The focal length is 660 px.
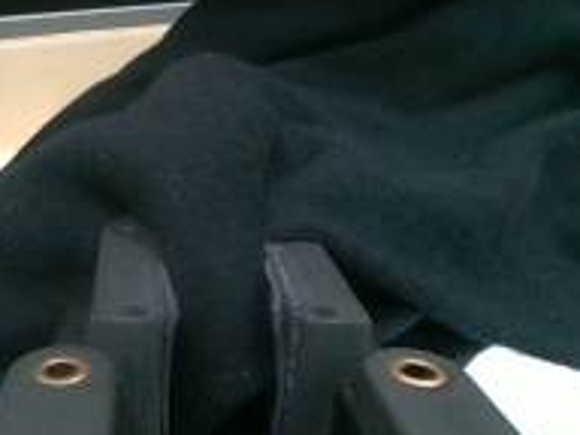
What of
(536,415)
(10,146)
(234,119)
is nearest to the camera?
(234,119)

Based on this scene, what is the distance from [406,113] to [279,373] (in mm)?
75

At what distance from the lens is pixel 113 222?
0.353ft

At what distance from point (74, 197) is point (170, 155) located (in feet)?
0.060

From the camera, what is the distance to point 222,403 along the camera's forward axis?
9.1 centimetres

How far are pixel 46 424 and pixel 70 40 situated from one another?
0.343 meters

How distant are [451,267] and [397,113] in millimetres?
42

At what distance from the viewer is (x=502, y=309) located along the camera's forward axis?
0.119m

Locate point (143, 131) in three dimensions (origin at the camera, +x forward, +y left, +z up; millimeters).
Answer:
(109, 25, 15)

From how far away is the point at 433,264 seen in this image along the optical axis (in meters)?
0.114

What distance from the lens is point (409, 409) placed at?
0.231 ft

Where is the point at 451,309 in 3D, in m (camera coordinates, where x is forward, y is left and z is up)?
(0.111, -0.025, -0.015)

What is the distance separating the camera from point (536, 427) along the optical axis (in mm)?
324

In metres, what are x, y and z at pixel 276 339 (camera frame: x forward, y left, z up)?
(0.091, 0.002, -0.017)

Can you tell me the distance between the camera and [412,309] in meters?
0.109

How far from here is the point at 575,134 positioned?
13.6 cm

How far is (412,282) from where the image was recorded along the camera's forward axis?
10.8 cm

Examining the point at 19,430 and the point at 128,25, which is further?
the point at 128,25

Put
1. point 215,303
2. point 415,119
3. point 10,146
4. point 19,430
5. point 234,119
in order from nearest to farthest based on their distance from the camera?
point 19,430, point 215,303, point 234,119, point 415,119, point 10,146

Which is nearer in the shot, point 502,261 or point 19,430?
point 19,430

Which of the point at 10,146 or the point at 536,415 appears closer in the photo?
the point at 536,415

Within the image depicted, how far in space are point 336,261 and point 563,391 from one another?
281mm

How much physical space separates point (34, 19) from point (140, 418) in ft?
1.058
